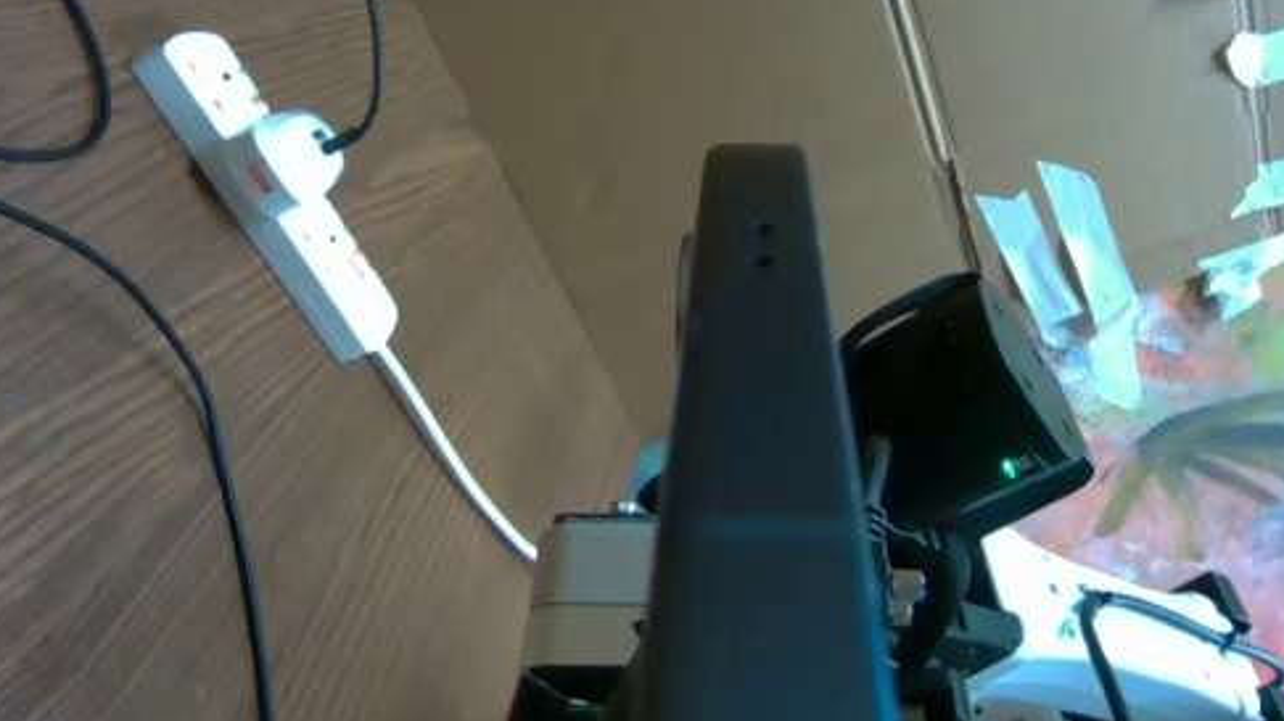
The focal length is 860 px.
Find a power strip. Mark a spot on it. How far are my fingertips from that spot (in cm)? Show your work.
Where the fingertips would meet: pixel (738, 667), depth: about 9.5 cm
Power strip: pixel (196, 80), depth: about 47.7 cm
Forward = object depth - fingertip depth = 47.7 - 9.5 = 38.2 cm
Right of the fingertips: about -30.8 cm
Down from the fingertips: about -19.3 cm
Distance = sqrt(forward^2 + right^2 + down^2) = sqrt(38.2^2 + (-30.8)^2 + (-19.3)^2) = 52.7 cm
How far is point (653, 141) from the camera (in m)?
0.89
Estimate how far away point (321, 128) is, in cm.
51.3
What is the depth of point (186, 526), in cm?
41.0
